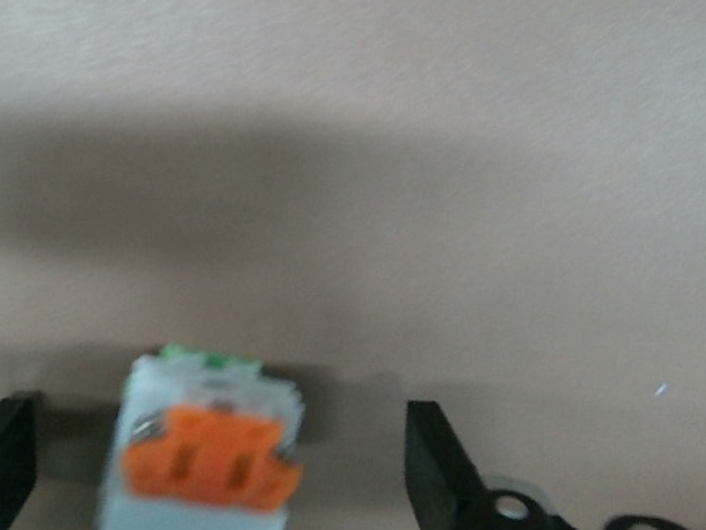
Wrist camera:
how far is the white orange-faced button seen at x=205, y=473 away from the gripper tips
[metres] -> 0.030 m
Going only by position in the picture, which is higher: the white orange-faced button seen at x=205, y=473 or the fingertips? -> the fingertips
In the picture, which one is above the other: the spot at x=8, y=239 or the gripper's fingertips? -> the spot at x=8, y=239
